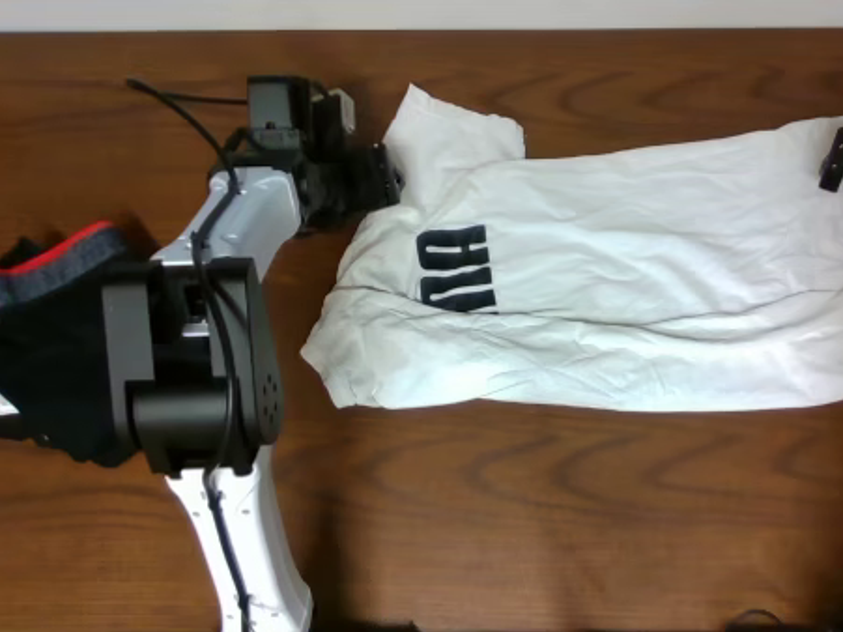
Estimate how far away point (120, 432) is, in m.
0.546
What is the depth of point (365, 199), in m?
0.889
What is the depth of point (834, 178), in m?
0.909
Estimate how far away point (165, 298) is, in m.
0.565
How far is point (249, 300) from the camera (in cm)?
53.8
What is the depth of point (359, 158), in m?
0.883
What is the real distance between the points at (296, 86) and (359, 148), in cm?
10.7
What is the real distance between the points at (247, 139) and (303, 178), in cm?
8.6
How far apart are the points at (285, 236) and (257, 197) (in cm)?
4.7
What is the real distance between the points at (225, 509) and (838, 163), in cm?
69.3
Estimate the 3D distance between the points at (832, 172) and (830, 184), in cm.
1.2
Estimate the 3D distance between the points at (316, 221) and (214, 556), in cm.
41.1
